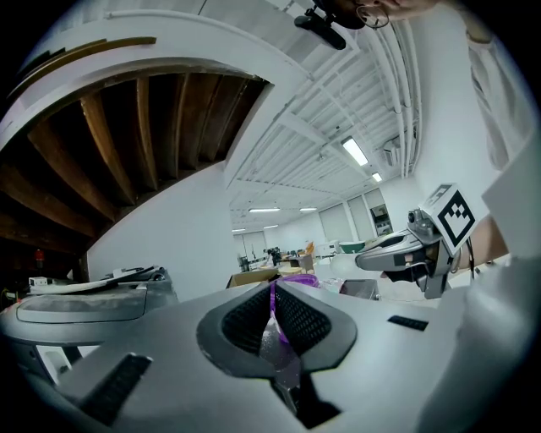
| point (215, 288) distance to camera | 1.39 metres |
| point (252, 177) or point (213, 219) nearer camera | point (213, 219) |
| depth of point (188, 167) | 1.38 metres |
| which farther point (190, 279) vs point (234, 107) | point (190, 279) |
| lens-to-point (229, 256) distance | 1.68 metres |
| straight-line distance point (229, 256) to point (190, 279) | 0.59 metres |
